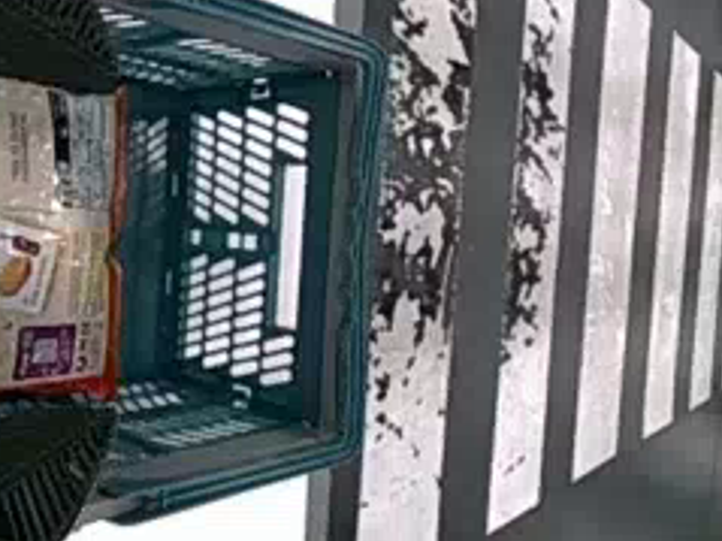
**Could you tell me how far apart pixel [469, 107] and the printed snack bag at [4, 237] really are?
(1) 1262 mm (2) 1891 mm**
2

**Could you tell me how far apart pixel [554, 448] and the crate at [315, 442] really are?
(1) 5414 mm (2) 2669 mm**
2

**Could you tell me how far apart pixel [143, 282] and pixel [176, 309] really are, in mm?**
27 mm

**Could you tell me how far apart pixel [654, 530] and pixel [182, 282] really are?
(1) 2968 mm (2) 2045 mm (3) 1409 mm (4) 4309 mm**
4

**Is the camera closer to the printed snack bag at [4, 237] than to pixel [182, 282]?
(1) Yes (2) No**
1

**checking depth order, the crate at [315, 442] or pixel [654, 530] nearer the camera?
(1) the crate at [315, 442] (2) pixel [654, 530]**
1

